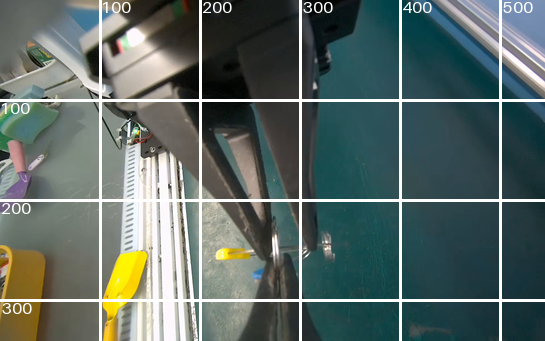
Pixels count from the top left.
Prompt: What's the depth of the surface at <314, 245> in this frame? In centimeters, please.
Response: 8.7 cm

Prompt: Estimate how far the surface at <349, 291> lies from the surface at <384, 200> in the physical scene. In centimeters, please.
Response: 15.7 cm

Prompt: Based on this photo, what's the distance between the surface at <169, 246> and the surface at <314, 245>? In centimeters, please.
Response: 39.6 cm

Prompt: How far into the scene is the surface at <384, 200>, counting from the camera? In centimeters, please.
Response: 35.0 cm

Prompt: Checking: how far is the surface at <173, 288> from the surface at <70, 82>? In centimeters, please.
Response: 72.8 cm

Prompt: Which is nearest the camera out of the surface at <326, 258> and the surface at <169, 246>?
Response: the surface at <326, 258>

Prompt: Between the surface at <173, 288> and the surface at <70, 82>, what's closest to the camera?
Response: the surface at <173, 288>

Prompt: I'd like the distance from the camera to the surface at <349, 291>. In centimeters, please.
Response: 30.7 cm

